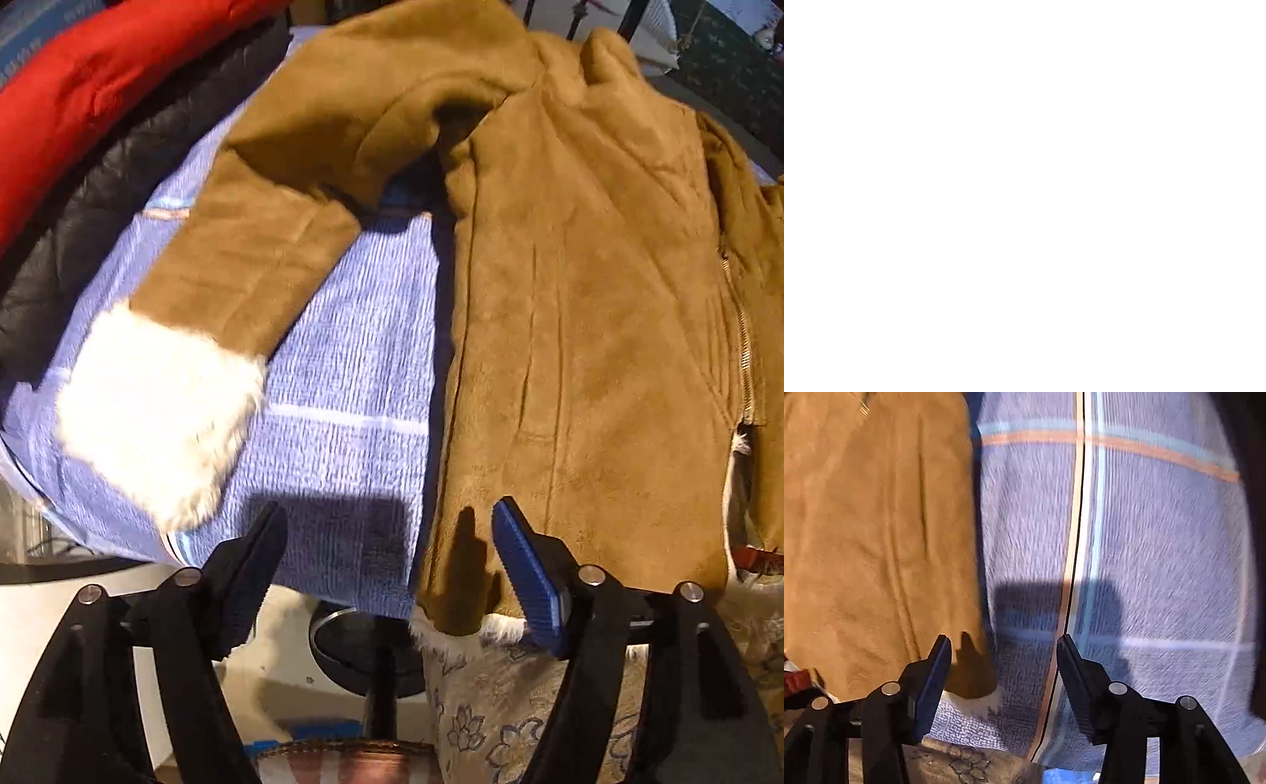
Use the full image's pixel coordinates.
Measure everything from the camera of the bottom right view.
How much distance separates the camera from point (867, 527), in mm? 165 millimetres
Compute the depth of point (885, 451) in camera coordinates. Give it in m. 0.158 metres
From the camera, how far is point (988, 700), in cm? 17.4 centimetres
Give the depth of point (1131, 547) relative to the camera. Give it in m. 0.157 metres
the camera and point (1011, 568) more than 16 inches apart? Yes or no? no
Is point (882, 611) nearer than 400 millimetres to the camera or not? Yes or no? yes
